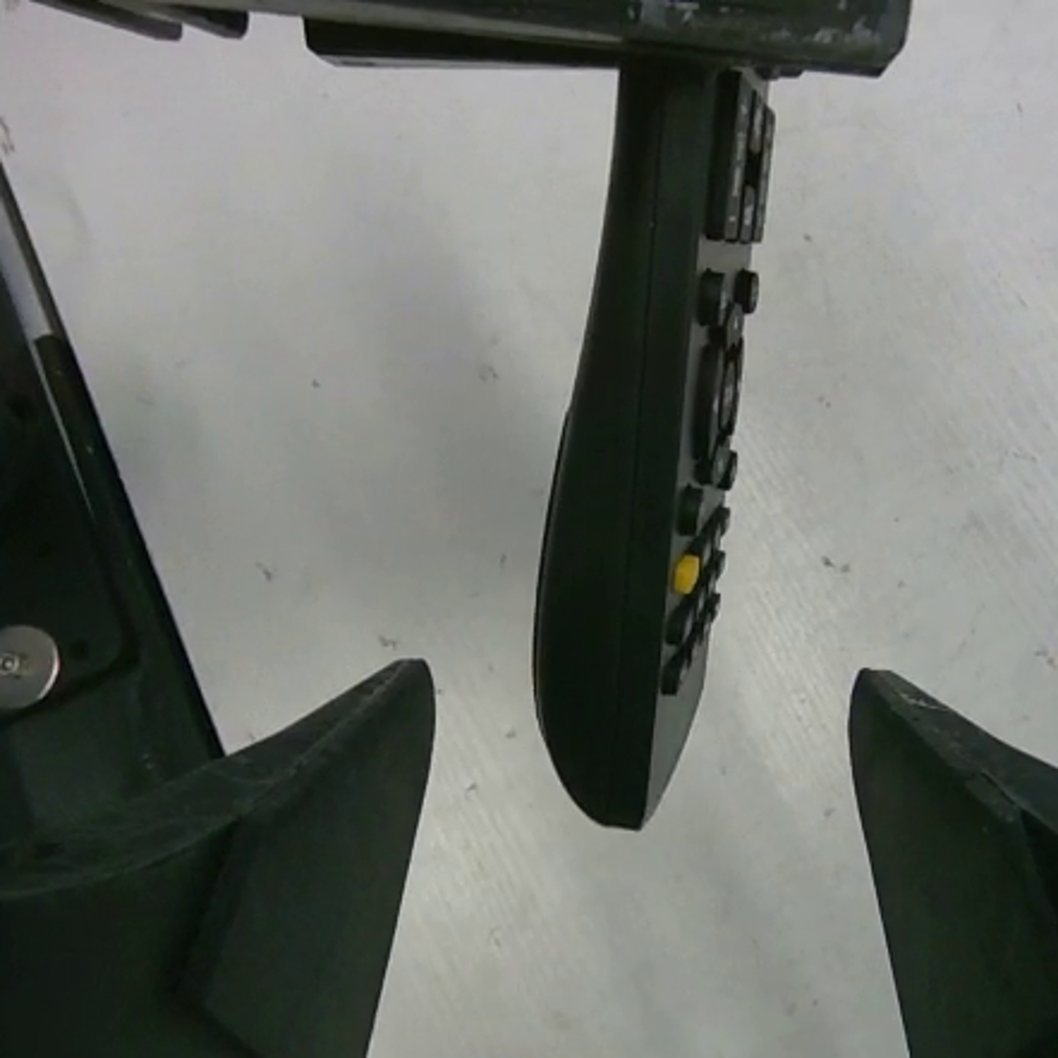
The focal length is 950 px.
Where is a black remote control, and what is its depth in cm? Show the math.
Pixel: (637, 525)
Edges: (602, 822), (692, 68)
Apparent span = √((692 - 602)² + (822 - 68)²) = 759 px
True span ≈ 10.1 cm
Distance from the camera = focal length · true span / apparent span = 950 · 10.1 / 759 = 12.6 cm
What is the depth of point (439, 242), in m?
0.361
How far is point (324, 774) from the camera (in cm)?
10.1
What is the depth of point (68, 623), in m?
0.325
